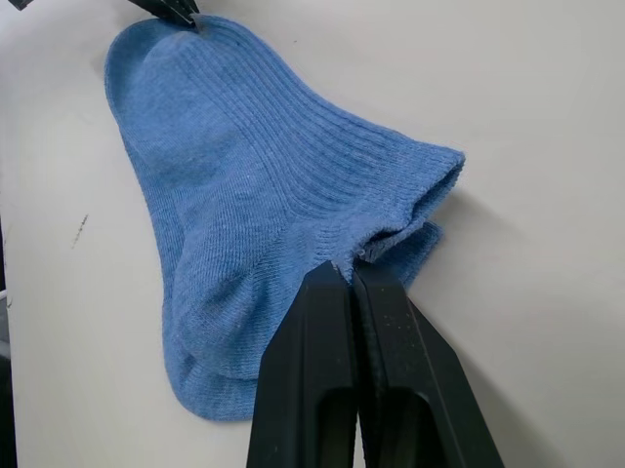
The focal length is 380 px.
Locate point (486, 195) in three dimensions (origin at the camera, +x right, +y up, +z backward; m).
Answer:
(0.055, 0.012, -0.120)

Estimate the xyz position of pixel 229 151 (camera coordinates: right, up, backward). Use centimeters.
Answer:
(-3.4, 3.3, -15.7)

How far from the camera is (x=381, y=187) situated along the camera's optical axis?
116mm

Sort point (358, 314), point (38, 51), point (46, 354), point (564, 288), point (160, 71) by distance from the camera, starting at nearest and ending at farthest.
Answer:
1. point (358, 314)
2. point (564, 288)
3. point (46, 354)
4. point (160, 71)
5. point (38, 51)

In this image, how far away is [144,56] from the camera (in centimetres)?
20.5

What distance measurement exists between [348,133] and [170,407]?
4.26 inches

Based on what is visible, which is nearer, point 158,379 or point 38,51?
point 158,379

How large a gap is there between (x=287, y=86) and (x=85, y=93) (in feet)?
0.504

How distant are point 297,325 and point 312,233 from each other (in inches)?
2.05

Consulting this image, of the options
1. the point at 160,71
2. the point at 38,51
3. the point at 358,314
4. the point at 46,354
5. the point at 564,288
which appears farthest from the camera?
the point at 38,51

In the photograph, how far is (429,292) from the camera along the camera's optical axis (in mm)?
111

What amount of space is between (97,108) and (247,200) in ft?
0.492

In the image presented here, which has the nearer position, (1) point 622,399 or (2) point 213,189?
(1) point 622,399

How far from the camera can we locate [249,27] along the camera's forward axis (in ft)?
0.700

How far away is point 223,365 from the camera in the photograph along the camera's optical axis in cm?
11.0

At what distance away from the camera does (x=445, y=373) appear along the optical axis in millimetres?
60

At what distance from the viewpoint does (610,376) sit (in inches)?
3.65

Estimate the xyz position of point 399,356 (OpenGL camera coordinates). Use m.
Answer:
(0.014, -0.020, -0.061)

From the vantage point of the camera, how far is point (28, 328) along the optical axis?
15.7cm

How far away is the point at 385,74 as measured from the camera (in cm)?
16.0

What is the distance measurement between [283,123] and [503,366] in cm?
11.4

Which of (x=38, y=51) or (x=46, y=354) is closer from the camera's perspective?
(x=46, y=354)

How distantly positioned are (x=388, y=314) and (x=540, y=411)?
58 millimetres
